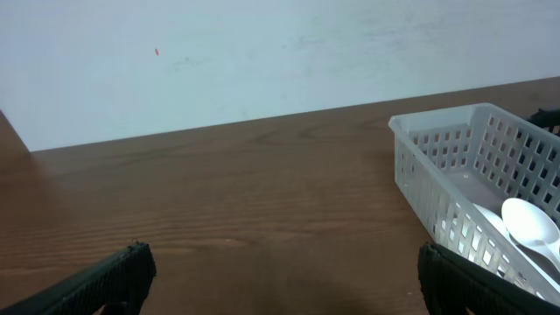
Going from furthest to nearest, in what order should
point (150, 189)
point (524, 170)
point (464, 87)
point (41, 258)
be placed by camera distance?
point (464, 87)
point (150, 189)
point (41, 258)
point (524, 170)

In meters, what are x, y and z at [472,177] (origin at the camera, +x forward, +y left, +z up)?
(0.367, -0.248, -0.025)

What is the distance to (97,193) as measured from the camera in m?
0.455

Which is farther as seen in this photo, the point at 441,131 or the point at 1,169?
the point at 1,169

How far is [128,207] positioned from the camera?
0.412m

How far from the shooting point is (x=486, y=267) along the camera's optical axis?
20.4 cm

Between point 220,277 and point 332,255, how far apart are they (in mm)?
118

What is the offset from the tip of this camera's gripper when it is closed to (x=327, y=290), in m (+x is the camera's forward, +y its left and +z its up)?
(0.167, -0.043, -0.089)

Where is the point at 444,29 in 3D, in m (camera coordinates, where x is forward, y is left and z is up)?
(0.550, -0.319, 0.252)

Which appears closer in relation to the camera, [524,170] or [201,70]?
[524,170]

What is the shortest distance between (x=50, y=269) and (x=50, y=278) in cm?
1.6

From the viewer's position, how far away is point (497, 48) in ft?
1.892

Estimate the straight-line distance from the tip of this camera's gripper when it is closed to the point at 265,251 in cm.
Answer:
22.7

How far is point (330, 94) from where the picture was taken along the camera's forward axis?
60.4 cm

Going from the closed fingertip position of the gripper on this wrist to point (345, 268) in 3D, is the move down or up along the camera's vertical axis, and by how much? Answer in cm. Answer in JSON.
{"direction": "down", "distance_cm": 7.5}

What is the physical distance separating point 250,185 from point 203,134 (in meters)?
0.234

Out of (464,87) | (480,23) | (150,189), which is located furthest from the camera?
(464,87)

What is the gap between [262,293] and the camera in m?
0.269

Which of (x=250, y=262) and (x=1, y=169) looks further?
(x=1, y=169)

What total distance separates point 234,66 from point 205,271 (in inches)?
15.80

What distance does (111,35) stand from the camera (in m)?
0.525

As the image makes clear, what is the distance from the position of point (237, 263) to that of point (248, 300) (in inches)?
1.80

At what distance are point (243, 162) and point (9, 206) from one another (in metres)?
0.386

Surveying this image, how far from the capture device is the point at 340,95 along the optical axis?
608mm

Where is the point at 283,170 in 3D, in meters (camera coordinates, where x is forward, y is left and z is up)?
(0.444, -0.003, -0.019)

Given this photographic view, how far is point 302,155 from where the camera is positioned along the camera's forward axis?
18.61 inches

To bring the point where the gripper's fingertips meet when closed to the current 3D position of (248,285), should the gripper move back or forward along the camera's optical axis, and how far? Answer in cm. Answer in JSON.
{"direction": "forward", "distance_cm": 18.2}
